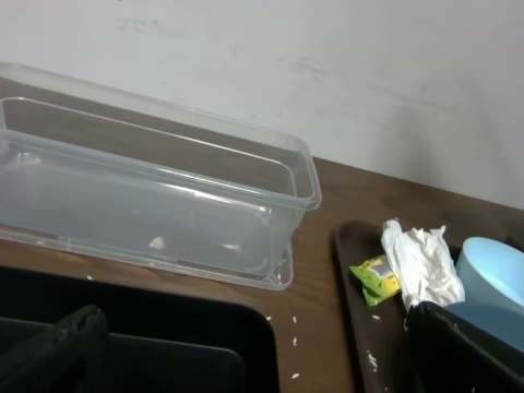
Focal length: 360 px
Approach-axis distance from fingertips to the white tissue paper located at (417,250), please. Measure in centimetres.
Close to 23.5 cm.
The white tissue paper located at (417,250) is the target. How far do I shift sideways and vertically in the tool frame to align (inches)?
It's 6.6 in to the right and 5.5 in down in the gripper's frame.
